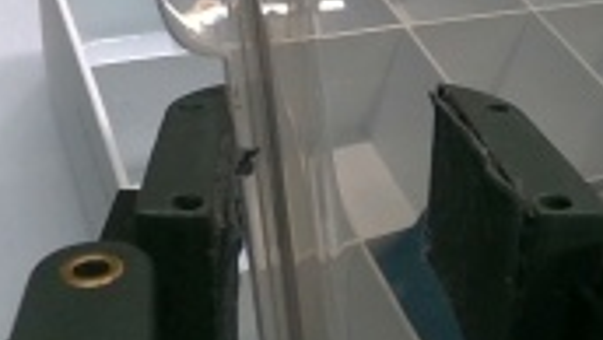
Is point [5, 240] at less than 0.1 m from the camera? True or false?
False.
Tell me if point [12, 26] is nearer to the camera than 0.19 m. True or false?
False.
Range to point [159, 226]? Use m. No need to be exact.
Close to 0.08 m.
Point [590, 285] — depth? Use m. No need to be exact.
Around 0.08 m.
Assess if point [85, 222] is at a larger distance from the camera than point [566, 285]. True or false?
True.
